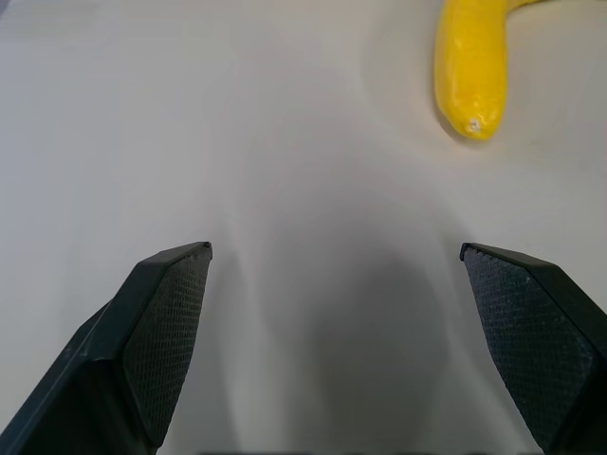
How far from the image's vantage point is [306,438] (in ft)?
0.306

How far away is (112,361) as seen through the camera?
2.22 inches

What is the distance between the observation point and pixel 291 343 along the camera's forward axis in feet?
0.348

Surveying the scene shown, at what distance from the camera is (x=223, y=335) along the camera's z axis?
0.109m

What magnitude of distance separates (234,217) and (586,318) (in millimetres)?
101

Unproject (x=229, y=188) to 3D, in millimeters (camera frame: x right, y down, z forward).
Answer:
(-27, -15, 138)

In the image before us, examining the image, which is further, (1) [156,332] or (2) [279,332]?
(2) [279,332]

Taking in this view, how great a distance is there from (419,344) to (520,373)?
3.0 cm

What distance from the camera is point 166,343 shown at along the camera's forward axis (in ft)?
0.233

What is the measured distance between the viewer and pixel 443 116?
0.149m

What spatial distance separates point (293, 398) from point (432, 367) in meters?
0.037

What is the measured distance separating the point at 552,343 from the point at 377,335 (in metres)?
0.047

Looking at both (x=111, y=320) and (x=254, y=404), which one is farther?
(x=254, y=404)

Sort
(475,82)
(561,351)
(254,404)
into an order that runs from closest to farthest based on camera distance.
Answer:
(561,351)
(254,404)
(475,82)

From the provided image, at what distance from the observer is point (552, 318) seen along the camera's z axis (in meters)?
0.064

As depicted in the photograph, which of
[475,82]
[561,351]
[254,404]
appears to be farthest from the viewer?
[475,82]

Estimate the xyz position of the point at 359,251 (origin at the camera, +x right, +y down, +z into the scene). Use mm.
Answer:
(18, 7, 119)

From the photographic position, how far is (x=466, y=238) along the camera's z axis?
11.8 centimetres

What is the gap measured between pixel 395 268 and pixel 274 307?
0.039 meters

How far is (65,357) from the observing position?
57 mm

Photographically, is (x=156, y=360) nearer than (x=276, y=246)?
Yes

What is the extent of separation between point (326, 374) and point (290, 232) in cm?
4.7

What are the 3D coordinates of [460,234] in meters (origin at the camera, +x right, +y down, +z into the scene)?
(0.050, 0.002, 0.119)
